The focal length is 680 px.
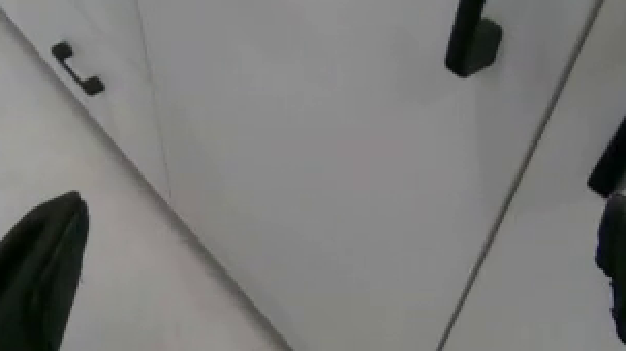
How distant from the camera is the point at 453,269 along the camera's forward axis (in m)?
0.396

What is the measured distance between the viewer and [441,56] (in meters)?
0.318

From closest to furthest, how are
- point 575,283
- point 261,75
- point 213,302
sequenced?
point 575,283
point 261,75
point 213,302

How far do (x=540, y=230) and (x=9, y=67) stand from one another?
3.345 ft

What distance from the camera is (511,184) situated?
0.323 meters

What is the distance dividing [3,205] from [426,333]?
0.729 metres

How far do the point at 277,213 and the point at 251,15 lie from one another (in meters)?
0.188

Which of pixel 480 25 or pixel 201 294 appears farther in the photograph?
pixel 201 294

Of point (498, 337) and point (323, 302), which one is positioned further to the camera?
point (323, 302)

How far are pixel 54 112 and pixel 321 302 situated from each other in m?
0.654

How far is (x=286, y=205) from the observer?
21.78 inches

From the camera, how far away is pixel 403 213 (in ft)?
1.346

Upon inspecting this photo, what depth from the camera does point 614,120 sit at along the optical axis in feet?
0.859

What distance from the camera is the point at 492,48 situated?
11.45 inches

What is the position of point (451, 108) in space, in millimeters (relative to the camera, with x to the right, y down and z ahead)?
(66, -32, 331)

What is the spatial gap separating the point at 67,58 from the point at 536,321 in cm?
71.7

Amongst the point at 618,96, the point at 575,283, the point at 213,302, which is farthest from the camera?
the point at 213,302

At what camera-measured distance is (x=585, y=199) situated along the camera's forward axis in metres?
0.289

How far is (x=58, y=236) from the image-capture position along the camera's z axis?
111 millimetres

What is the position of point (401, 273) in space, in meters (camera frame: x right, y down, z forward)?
(0.058, 0.067, 0.448)

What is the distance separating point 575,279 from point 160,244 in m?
0.690

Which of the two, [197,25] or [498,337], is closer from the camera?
[498,337]

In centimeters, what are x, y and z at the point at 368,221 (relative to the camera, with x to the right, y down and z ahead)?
(3.6, 3.3, 45.2)
